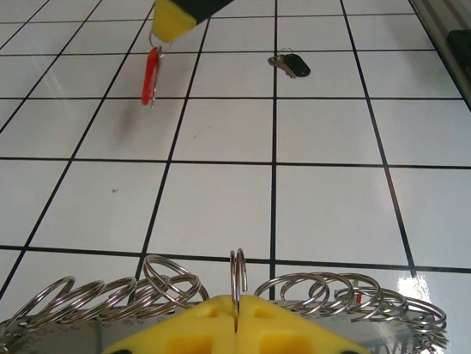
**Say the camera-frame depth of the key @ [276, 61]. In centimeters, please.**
Roughly 42.4 centimetres

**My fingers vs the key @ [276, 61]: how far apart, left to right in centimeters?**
Right by 5.3 centimetres

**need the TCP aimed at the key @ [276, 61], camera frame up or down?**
Up

